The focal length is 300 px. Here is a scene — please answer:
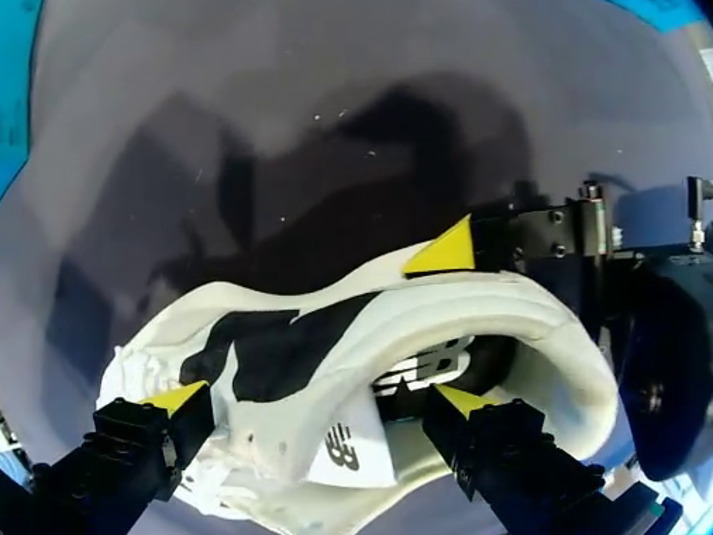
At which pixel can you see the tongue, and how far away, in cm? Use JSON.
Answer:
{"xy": [330, 442], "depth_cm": 9.0}

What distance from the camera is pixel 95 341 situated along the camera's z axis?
173 mm

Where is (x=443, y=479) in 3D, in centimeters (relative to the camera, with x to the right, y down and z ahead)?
(8.6, 19.1, 21.5)

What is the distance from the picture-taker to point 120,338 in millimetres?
172

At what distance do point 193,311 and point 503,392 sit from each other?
0.174 meters

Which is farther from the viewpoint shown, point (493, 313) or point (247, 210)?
point (247, 210)

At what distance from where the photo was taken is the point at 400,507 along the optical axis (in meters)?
0.224

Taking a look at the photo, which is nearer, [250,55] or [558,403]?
[558,403]

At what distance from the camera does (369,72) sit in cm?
14.2

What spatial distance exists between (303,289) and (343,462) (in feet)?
0.333

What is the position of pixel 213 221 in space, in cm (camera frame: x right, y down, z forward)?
(-8.2, -2.7, 15.8)

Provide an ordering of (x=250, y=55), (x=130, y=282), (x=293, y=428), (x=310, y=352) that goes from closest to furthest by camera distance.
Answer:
1. (x=293, y=428)
2. (x=310, y=352)
3. (x=250, y=55)
4. (x=130, y=282)

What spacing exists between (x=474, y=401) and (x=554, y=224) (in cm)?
7.8

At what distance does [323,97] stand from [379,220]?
0.076 meters

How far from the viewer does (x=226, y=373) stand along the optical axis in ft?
0.358

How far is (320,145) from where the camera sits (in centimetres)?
15.1

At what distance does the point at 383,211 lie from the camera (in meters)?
0.161

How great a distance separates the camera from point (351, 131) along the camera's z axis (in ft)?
0.494
